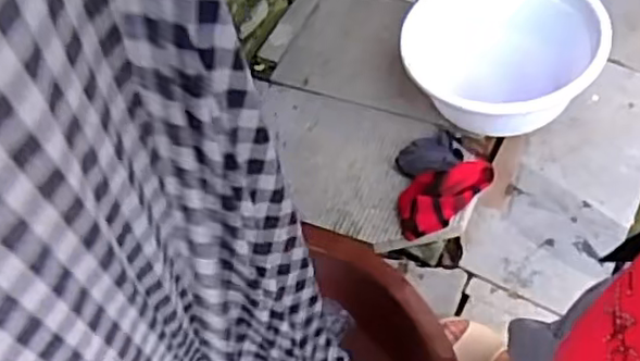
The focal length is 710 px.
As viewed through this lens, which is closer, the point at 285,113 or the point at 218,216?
the point at 218,216

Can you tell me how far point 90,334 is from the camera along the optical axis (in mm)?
495

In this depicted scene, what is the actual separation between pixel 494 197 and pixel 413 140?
20.7cm

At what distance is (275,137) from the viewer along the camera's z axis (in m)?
1.483

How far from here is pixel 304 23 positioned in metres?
1.652

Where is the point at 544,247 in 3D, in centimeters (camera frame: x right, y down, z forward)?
(44.1, 13.1, 139.3)

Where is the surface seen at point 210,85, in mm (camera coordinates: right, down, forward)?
(-75, -65, 488)

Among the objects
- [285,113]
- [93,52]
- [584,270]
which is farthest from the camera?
[285,113]

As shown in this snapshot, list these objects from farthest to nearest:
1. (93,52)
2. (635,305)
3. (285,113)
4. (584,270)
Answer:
(285,113) > (584,270) > (93,52) > (635,305)

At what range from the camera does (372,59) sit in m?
1.592

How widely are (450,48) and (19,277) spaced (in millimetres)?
1104

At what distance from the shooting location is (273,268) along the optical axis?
27.65 inches

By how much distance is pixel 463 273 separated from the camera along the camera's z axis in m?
1.384

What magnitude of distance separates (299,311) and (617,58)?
110.7cm

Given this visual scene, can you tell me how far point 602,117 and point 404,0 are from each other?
0.517 meters

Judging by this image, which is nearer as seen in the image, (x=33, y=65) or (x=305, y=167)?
(x=33, y=65)

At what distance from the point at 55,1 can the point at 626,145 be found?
135.6 centimetres

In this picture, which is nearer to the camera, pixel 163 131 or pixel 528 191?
pixel 163 131

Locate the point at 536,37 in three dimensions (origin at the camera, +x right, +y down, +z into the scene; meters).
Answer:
(0.412, -0.272, 1.359)

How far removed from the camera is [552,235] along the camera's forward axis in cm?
140.6

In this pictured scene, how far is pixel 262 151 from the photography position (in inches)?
22.82

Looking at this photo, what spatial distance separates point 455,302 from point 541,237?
8.41 inches

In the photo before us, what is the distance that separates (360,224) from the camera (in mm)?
1359
